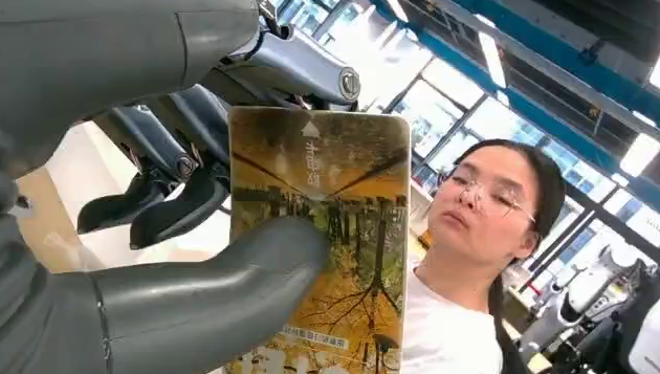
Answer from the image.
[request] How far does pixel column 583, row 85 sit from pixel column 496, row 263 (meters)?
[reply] About 3.61 m
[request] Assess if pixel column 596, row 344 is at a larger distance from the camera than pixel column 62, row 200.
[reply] Yep
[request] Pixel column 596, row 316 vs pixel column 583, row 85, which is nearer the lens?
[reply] Pixel column 596, row 316
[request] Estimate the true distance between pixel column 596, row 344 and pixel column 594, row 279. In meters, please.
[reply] About 0.23 m
